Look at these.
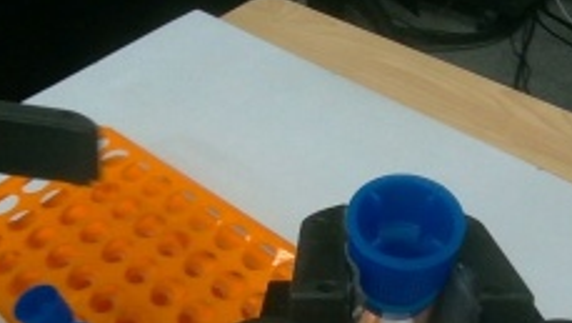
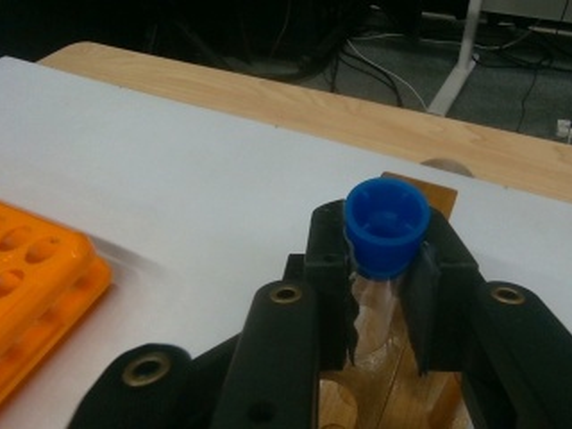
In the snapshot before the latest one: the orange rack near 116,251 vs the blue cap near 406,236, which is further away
the orange rack
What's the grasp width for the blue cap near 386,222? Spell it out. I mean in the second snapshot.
eighteen millimetres
